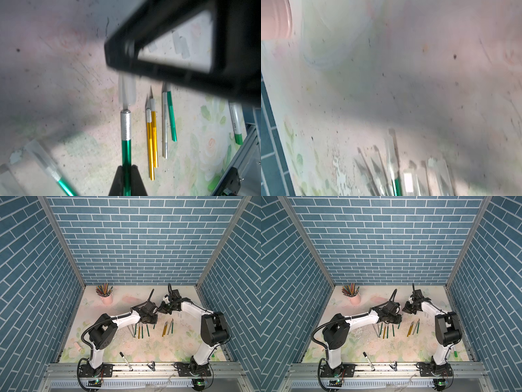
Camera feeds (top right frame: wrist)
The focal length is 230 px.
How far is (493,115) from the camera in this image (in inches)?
6.37

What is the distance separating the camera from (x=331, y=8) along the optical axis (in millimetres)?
314

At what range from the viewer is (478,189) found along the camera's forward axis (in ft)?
0.630

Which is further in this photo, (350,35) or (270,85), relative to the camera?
(270,85)

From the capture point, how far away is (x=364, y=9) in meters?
0.258

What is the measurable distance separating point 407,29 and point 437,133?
0.306ft

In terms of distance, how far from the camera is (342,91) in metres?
0.346

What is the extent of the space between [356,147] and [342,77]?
0.309 ft

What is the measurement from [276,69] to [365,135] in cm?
32.4

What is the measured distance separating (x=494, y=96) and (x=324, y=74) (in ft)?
0.921

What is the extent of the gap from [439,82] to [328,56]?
8.05 inches

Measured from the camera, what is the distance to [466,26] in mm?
162

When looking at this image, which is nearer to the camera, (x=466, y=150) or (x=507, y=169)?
(x=507, y=169)

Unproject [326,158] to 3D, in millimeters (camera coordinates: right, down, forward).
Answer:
(-109, 101, 467)

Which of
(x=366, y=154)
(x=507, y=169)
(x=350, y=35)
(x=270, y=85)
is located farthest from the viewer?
(x=270, y=85)

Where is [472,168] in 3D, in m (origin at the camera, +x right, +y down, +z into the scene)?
(0.069, 0.056, 0.191)

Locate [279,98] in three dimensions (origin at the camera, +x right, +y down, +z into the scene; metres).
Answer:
(-0.242, 0.000, 0.610)

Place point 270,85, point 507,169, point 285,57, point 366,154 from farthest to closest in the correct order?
1. point 270,85
2. point 285,57
3. point 366,154
4. point 507,169

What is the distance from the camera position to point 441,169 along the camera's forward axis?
8.47 inches

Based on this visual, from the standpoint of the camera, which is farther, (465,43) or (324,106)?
(324,106)

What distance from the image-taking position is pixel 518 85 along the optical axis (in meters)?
0.141

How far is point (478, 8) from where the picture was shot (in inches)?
5.95

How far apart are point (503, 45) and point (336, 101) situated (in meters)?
0.277
